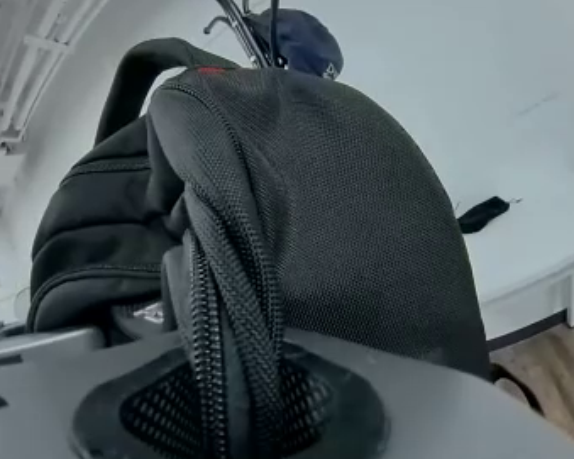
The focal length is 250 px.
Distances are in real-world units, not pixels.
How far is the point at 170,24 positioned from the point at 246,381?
190.9 centimetres

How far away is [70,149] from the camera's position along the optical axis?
1.79 m

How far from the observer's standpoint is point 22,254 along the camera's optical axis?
9.233ft

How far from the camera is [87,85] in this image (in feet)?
5.04

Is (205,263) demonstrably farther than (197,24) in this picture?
No

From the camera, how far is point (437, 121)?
0.97 m

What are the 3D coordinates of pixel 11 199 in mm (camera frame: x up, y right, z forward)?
(373, -4169, 2544)

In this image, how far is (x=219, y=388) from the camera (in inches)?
2.87

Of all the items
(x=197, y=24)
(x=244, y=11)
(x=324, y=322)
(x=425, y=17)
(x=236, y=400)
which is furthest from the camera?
(x=197, y=24)

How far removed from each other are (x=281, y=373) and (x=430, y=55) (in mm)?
1294

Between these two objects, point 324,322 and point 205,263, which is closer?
point 205,263

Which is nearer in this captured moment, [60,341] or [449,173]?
[60,341]

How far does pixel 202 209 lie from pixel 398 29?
130.1cm

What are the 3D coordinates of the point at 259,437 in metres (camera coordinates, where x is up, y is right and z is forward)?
(-0.070, -0.007, 0.074)

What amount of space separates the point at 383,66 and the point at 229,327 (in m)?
1.25

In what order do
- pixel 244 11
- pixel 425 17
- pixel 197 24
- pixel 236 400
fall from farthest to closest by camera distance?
pixel 197 24 → pixel 425 17 → pixel 244 11 → pixel 236 400

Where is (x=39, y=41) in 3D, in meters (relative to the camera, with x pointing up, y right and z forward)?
(1.177, -1.516, 0.894)

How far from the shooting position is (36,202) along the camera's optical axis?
2.25 metres

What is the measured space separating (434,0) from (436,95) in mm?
444

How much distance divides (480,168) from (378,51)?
65.8cm

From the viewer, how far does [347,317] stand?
0.11 metres

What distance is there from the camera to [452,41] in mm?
856

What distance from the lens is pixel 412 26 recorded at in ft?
2.92
